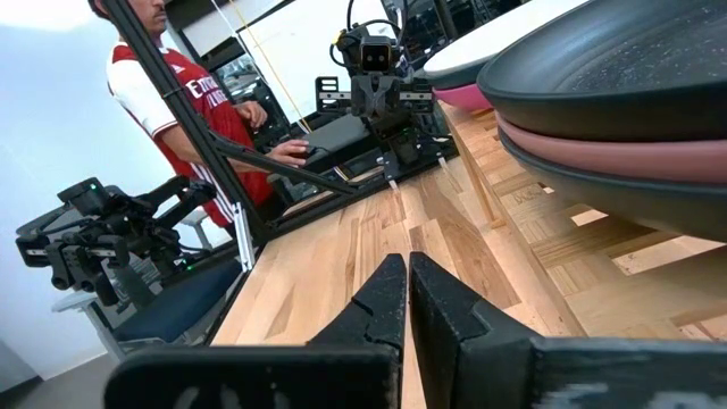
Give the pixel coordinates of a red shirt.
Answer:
[202,94]

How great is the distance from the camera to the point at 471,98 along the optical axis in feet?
0.839

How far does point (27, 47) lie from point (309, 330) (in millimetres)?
3126

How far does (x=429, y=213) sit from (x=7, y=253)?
2.891 meters

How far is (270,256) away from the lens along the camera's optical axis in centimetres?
74.2

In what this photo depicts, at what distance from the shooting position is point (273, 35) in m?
3.517

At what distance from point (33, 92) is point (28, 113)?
13.8 cm

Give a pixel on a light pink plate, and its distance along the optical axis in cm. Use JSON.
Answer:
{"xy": [636, 150], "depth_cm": 6.9}

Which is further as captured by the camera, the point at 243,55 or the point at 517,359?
the point at 243,55

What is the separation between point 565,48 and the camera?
0.544 ft

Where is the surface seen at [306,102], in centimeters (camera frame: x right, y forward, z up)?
(-65.1, 371.0, 103.4)

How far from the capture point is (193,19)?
3.748m

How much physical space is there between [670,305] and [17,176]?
3.373 meters

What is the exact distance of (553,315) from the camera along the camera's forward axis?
300mm

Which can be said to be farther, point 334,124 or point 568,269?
point 334,124

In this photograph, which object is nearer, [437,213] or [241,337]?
[241,337]

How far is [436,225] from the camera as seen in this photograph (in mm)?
532

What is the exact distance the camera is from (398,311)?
0.069m

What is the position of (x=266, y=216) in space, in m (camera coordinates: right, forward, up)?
(-0.241, 0.851, -0.025)
